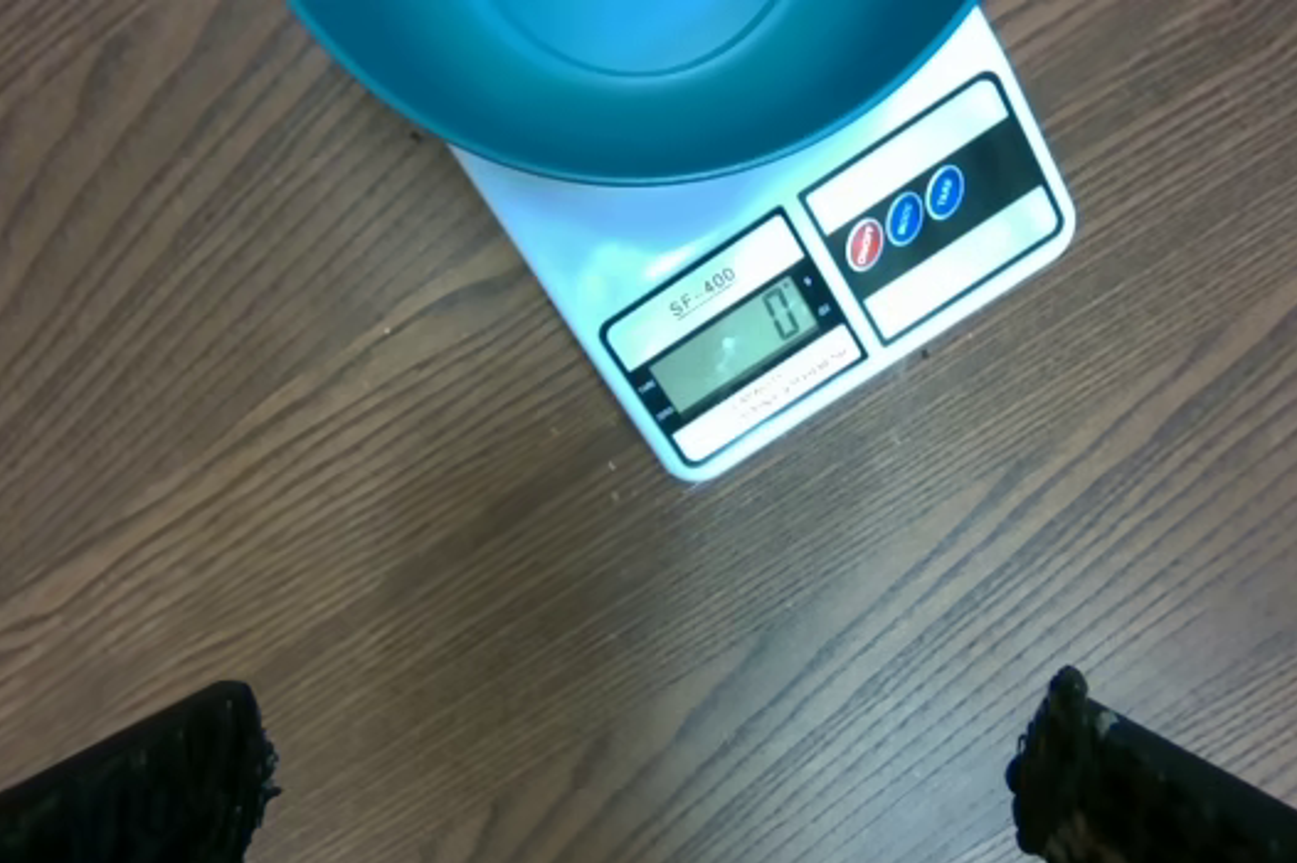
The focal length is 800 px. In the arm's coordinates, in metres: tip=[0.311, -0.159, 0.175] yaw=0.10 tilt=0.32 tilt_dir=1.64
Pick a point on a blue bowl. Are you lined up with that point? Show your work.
Blue bowl: pixel (593, 89)
Where the gripper would land: (650, 468)
Offset right in the image ≈ -0.017 m
Offset up in the image ≈ 0.116 m
Image right, in the arm's axes = (cos(yaw), sin(yaw)) = (cos(0.10), sin(0.10)) = (0.995, 0.100)
Image up, in the arm's axes = (-sin(yaw), cos(yaw)) = (-0.100, 0.995)
Move = offset right × image right + offset up × image up = -0.017 × (0.995, 0.100) + 0.116 × (-0.100, 0.995) = (-0.029, 0.114) m
New position = tip + move = (0.311, -0.159) + (-0.029, 0.114) = (0.282, -0.045) m
Distance to move = √((-0.029)² + 0.114²) = 0.118 m
Lined up (within 0.02 m)? 0.118 ≥ 0.02, so no
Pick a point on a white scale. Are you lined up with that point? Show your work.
White scale: pixel (750, 284)
Where the gripper would land: (650, 468)
Offset right in the image ≈ 0.031 m
Offset up in the image ≈ 0.061 m
Image right, in the arm's axes = (cos(yaw), sin(yaw)) = (cos(0.10), sin(0.10)) = (0.995, 0.100)
Image up, in the arm's axes = (-sin(yaw), cos(yaw)) = (-0.100, 0.995)
Move = offset right × image right + offset up × image up = 0.031 × (0.995, 0.100) + 0.061 × (-0.100, 0.995) = (0.025, 0.064) m
New position = tip + move = (0.311, -0.159) + (0.025, 0.064) = (0.336, -0.095) m
Distance to move = √(0.025² + 0.064²) = 0.069 m
Lined up (within 0.02 m)? 0.069 ≥ 0.02, so no
